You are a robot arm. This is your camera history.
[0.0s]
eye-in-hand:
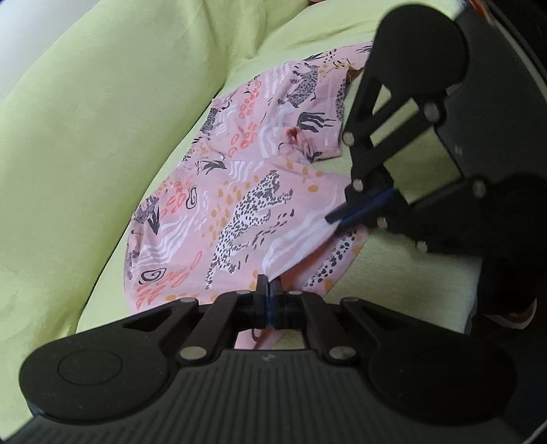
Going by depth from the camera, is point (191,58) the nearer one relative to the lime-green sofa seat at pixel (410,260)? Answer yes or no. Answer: no
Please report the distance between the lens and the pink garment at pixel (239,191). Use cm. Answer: 25.1 centimetres
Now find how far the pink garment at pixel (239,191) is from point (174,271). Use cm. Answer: 11.0 centimetres
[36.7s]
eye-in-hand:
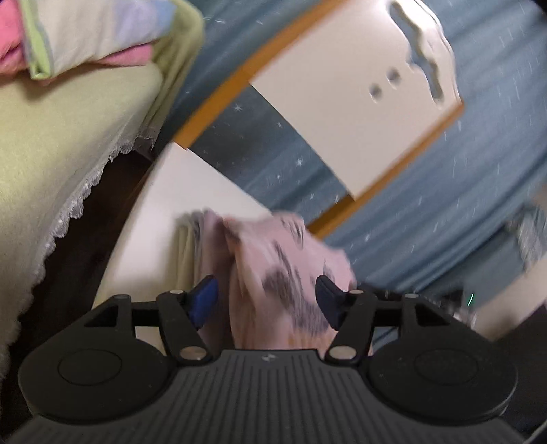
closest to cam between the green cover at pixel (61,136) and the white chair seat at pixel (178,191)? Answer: the green cover
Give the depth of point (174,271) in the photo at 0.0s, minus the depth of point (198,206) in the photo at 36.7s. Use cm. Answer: -4.2 centimetres
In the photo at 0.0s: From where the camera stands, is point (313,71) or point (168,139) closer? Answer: point (313,71)
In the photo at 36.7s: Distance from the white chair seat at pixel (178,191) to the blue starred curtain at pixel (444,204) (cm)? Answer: 132.4 centimetres
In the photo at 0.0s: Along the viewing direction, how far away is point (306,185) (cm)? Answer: 20.0 centimetres
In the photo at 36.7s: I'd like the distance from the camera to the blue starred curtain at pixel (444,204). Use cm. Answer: 111.1 centimetres
